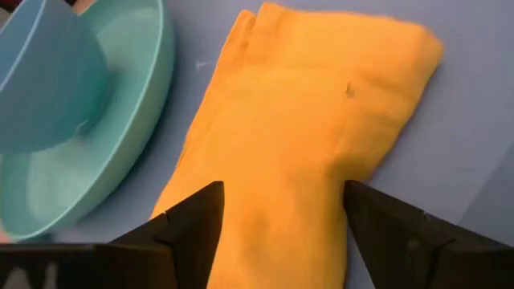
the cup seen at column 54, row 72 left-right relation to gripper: Left.
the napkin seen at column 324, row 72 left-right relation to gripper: Right.
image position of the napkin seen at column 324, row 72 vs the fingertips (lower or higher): Higher.
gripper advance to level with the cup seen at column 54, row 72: 10.5 centimetres.
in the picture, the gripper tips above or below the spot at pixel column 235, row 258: Above.
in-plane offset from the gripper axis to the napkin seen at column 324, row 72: Right by 2.4 centimetres, up by 4.4 centimetres.
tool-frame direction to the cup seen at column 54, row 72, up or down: Up.
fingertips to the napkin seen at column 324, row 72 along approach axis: 4.4 centimetres.
